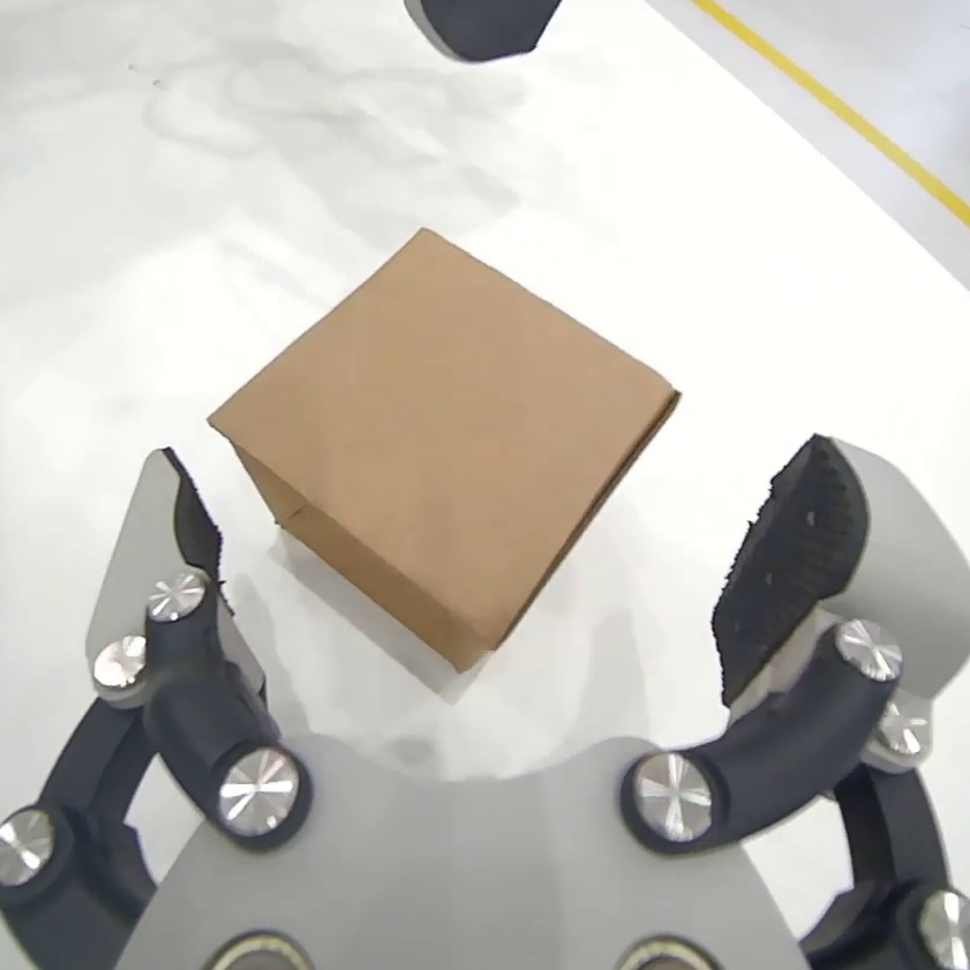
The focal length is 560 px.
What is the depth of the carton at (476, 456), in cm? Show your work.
Real span ≈ 8.3 cm
Edge pixels: (318, 322), (576, 541)
Span in pixels = √((576 − 318)² + (541 − 322)²) = 338 px
Depth = focal length × real span ÷ span in pixels = 560 × 8.3 ÷ 338 = 13.8 cm
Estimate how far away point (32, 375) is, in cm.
21.1
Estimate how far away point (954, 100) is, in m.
1.763
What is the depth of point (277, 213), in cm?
26.1
